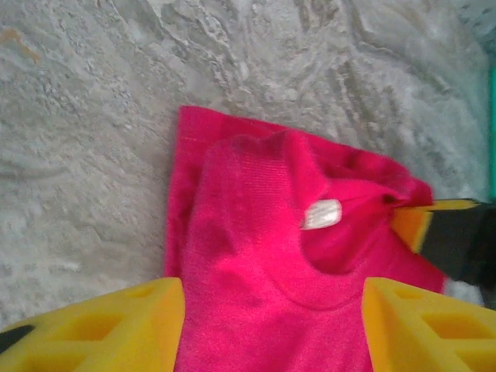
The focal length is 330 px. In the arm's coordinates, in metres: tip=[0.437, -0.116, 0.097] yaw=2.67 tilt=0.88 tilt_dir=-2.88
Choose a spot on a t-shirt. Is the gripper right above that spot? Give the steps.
T-shirt: pixel (264, 256)
Spot straight below the gripper: (167, 263)
Error right in the image ~ 0.028 m
Error up in the image ~ 0.004 m
Image right, in the arm's axes = (cos(yaw), sin(yaw)) = (cos(2.67), sin(2.67)) = (-0.891, 0.454)
Image up, in the arm's axes = (-sin(yaw), cos(yaw)) = (-0.454, -0.891)
Move = error right * image right + error up * image up = 0.028 * (-0.891, 0.454) + 0.004 * (-0.454, -0.891) = (-0.027, 0.009) m
Goal = tip + move = (0.437, -0.116) + (-0.027, 0.009) = (0.410, -0.107) m
Distance to move = sqrt((-0.027)**2 + 0.009**2) = 0.028 m
Lined up (within 0.02 m)? 0.028 >= 0.02, so no
